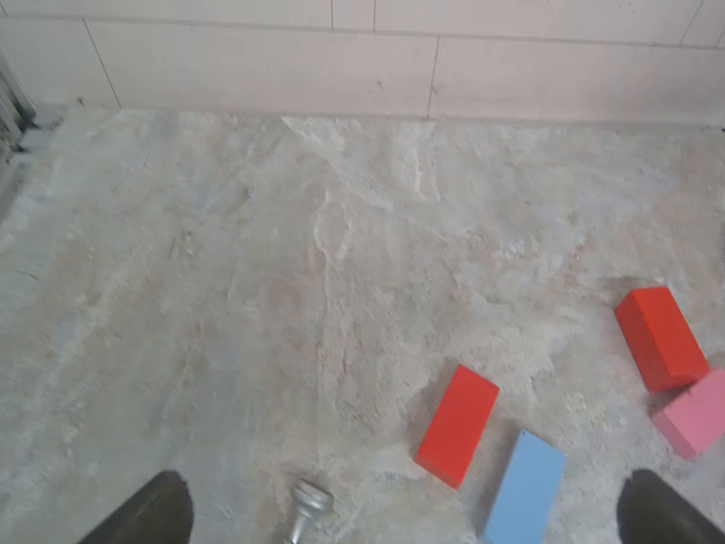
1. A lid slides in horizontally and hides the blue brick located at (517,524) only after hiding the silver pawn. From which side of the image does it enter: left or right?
left
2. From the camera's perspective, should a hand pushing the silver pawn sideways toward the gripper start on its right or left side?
left
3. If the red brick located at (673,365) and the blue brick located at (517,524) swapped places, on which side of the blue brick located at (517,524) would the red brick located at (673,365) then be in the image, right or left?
left
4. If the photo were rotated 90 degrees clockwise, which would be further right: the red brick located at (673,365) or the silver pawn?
the red brick
